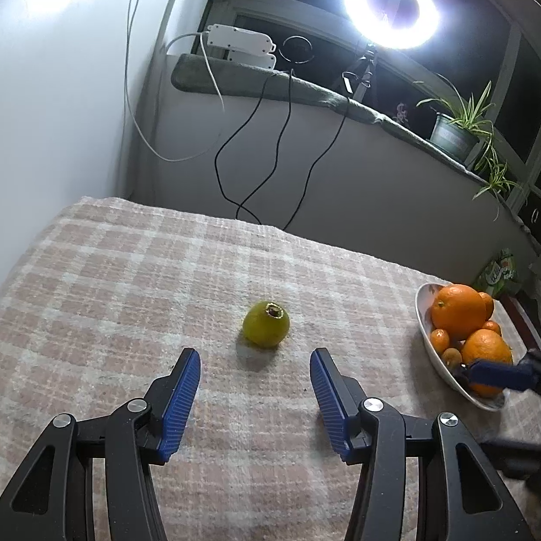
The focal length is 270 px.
Q: Check which of the pink checked cloth and the potted plant is farther from the camera.
[A] the pink checked cloth [B] the potted plant
A: [B]
Q: For my lab report, what is the width of the green fruit?
[A] 2 cm [B] 3 cm
A: [B]
